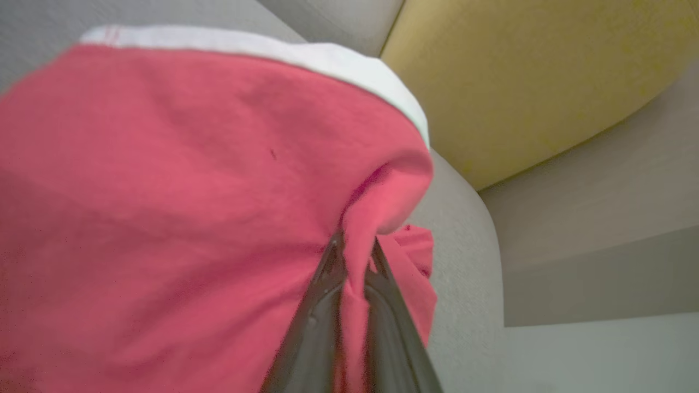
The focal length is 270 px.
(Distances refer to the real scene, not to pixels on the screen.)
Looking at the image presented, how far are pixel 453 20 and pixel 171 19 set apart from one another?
1.056 feet

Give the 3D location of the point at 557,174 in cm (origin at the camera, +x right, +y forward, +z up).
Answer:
(34.5, 44.0, 7.2)

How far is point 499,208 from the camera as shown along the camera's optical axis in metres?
0.505

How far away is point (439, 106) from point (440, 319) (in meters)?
0.315

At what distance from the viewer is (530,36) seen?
0.315 m

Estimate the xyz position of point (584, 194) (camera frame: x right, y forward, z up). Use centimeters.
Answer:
(34.8, 38.9, 3.5)

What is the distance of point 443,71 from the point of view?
379 mm

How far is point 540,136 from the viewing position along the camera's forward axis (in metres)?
0.410

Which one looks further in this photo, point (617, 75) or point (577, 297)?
point (577, 297)

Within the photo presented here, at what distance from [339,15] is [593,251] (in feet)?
1.728

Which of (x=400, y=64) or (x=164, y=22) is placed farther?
(x=400, y=64)

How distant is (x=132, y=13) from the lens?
0.631 feet

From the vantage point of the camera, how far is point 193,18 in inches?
8.90

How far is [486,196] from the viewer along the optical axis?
21.42 inches

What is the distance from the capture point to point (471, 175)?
0.508 metres

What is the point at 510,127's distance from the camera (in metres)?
0.411

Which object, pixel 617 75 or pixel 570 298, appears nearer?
pixel 617 75

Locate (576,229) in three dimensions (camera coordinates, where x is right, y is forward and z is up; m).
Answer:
(0.325, 0.376, -0.016)

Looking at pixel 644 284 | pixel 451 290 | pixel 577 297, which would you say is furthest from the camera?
pixel 577 297

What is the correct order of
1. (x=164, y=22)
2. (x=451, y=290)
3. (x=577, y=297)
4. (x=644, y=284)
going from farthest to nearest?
(x=577, y=297)
(x=644, y=284)
(x=451, y=290)
(x=164, y=22)

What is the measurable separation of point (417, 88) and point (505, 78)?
0.120 metres

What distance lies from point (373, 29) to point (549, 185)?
1.403 ft

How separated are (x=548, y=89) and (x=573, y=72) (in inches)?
1.24
